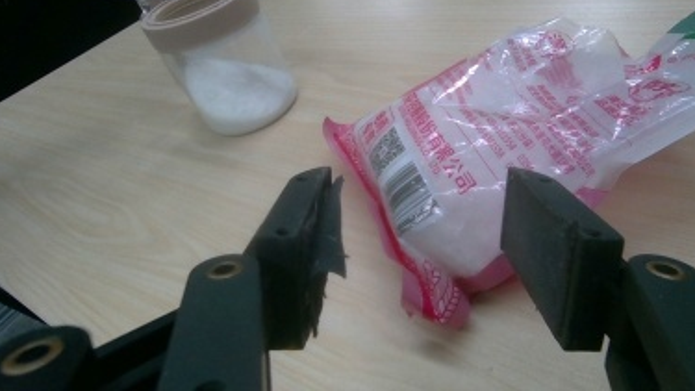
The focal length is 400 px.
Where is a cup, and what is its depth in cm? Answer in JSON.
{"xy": [206, 26], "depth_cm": 25.5}
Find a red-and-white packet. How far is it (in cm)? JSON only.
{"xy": [555, 121], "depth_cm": 15.4}
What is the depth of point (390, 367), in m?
0.164
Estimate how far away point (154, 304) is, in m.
0.217
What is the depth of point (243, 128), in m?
0.309
